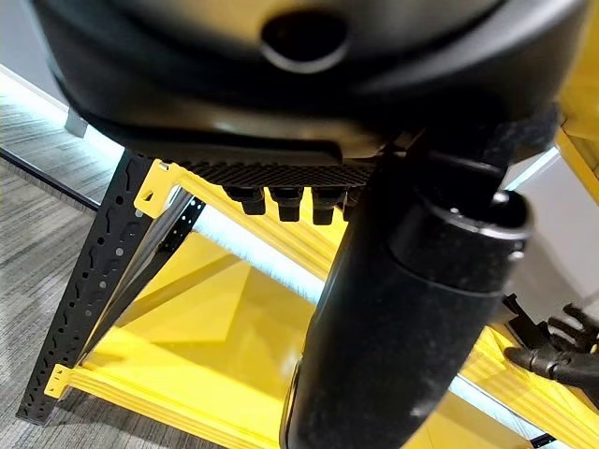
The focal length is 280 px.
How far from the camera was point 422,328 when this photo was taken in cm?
6.5

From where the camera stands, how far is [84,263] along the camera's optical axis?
1.093ft

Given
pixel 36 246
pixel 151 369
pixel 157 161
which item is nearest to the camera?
pixel 157 161

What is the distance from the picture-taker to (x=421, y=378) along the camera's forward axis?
6.9cm

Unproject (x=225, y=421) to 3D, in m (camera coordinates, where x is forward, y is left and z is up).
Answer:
(0.479, 0.145, -0.306)

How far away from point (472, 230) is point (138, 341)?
0.56m

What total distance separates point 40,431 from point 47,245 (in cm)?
43.0

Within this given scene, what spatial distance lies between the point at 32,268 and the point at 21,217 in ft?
0.56

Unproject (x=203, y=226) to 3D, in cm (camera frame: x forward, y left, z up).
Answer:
(83.5, 31.8, 3.7)

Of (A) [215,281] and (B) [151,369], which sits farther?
(A) [215,281]

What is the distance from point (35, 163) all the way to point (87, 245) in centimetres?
82.3

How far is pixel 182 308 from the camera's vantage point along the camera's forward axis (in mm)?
583

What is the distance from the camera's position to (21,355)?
1.706 feet

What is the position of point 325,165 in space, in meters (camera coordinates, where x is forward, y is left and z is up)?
(0.069, -0.003, 0.018)

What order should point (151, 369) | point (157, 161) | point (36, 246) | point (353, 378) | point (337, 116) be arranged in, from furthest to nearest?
point (36, 246) → point (151, 369) → point (157, 161) → point (353, 378) → point (337, 116)

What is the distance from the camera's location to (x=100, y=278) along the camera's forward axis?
1.119 ft

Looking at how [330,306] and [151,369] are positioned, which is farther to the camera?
[151,369]

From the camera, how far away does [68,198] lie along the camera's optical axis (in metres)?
0.84

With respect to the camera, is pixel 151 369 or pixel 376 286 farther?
pixel 151 369

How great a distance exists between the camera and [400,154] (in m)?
0.06

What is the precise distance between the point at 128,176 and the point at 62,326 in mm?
250

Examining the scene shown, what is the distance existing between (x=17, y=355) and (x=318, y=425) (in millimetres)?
715

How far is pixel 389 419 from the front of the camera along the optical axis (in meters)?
0.07
